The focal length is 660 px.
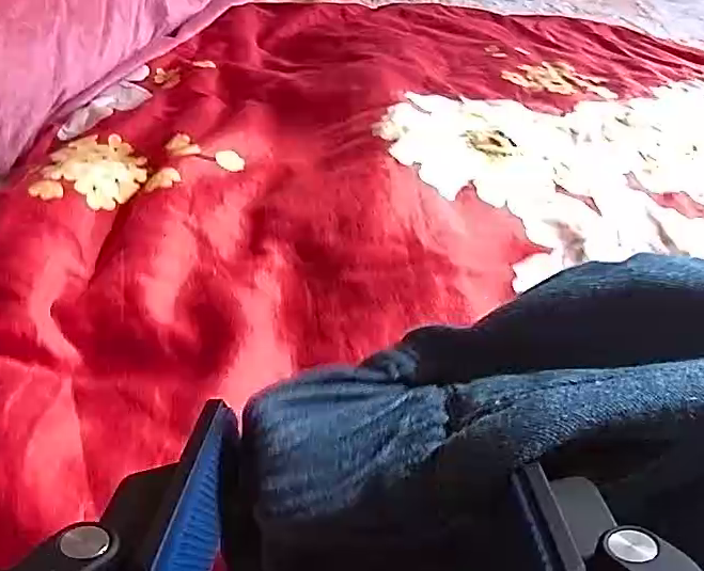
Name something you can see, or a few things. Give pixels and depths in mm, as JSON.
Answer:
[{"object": "bed", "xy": [192, 266], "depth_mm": 293}, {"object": "pants", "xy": [673, 351], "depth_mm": 118}]

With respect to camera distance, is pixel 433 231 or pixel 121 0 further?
pixel 121 0

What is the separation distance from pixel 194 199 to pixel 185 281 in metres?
0.06

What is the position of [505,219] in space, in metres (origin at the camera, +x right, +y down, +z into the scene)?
(0.078, -0.033, 0.327)

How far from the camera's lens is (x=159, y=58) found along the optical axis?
511 millimetres

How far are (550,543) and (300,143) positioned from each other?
33.4 centimetres

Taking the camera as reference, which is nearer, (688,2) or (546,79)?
(546,79)

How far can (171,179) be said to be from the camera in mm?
326

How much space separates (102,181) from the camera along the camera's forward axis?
32.6cm

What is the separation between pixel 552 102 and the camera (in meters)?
0.47

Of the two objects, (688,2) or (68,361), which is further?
(688,2)

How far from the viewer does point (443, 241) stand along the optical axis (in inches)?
11.73

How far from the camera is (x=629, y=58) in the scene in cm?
60.4

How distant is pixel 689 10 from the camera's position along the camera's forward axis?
0.93 m

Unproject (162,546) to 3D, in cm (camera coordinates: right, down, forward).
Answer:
(-2.4, 3.4, 7.8)

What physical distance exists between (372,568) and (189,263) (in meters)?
0.21

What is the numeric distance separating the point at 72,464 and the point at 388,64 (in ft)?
1.23

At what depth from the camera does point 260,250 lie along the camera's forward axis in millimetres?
301
